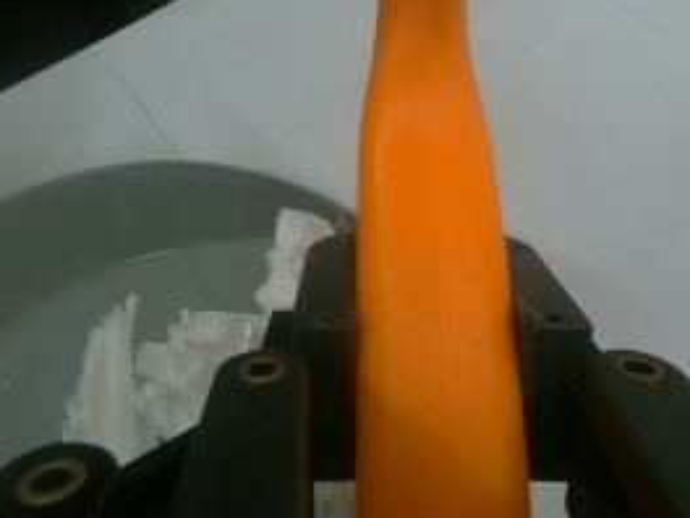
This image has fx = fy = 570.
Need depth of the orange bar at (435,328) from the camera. Around 3.2 inches
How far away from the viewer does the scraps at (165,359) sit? Around 7.5 inches
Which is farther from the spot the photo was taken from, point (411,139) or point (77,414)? Point (77,414)
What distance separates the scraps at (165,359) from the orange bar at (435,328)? Around 5.2 inches
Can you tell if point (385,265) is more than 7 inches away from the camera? No
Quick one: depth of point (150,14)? Around 13.2 inches
